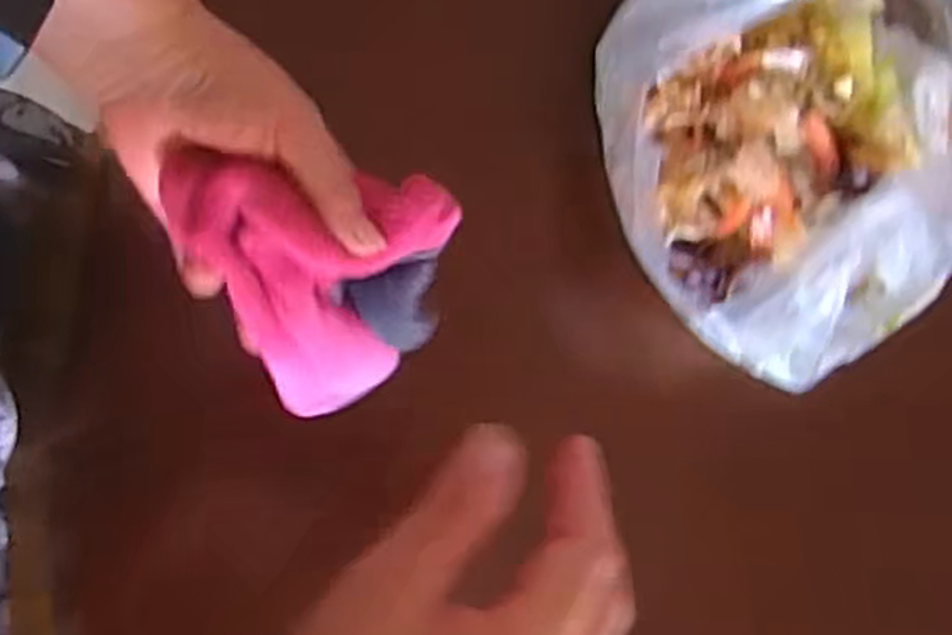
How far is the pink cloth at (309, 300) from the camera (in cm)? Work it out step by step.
Edges: (164, 220), (461, 220)
Real size ≈ 12.2 cm
Size in the image = 461 − 164 = 297 px
Focal length ≈ 970 px
Depth = focal length × real size / size in the image = 970 × 12.2 / 297 = 39.8 cm
